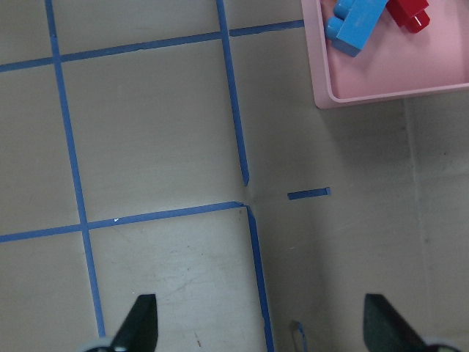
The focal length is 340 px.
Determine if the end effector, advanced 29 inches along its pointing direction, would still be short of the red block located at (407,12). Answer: No
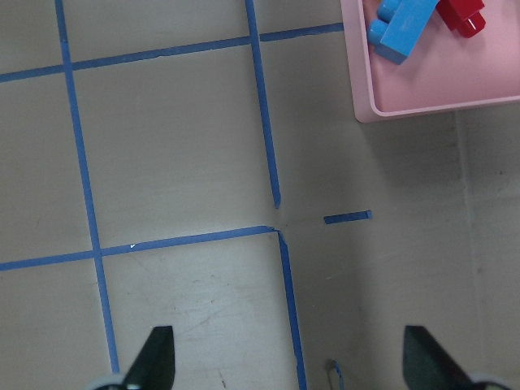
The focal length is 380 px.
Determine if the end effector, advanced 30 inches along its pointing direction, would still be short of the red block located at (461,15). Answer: No
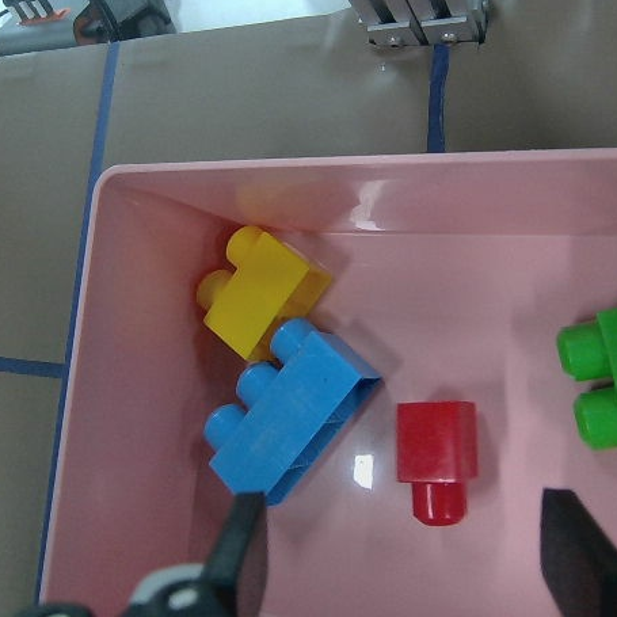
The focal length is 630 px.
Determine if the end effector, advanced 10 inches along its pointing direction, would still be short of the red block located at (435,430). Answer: No
